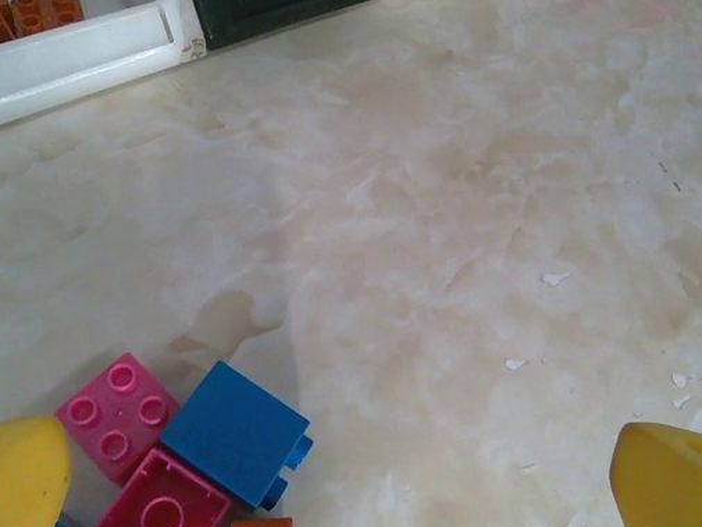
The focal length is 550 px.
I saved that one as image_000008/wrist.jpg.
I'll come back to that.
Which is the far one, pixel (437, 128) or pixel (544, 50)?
pixel (544, 50)
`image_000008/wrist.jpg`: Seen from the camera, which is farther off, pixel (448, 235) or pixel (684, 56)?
pixel (684, 56)
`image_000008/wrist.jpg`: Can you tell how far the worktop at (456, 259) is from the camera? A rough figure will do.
10 inches
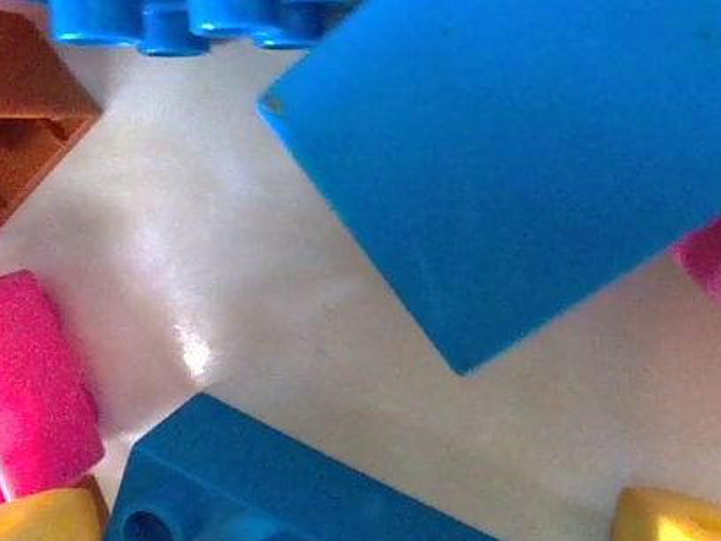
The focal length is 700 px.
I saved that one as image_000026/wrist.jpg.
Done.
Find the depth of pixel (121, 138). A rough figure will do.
4 inches
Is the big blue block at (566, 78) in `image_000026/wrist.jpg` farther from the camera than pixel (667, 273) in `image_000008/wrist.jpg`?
nope
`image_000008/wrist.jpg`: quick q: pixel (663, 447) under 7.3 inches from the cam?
yep
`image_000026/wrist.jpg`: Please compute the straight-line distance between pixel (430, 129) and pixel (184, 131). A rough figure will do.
2 inches
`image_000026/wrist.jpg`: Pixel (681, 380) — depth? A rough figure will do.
3 inches
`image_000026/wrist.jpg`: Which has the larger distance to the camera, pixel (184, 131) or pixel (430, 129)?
pixel (184, 131)
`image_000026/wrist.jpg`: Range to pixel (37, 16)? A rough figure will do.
4 inches
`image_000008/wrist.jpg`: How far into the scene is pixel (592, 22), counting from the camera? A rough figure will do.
15 inches
